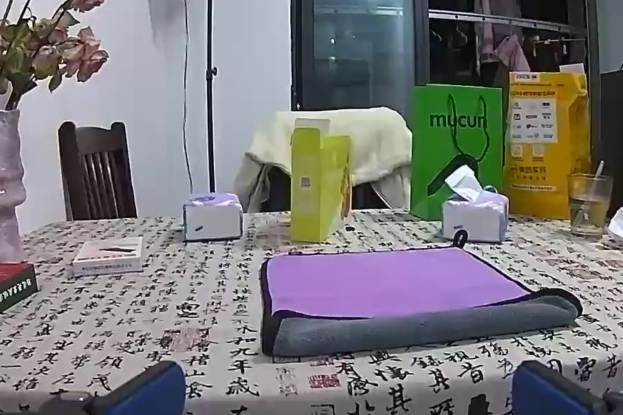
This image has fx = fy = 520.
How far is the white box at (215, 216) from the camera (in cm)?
89.0
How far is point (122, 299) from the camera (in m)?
0.541
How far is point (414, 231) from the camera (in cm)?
91.7
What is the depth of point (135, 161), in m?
1.718
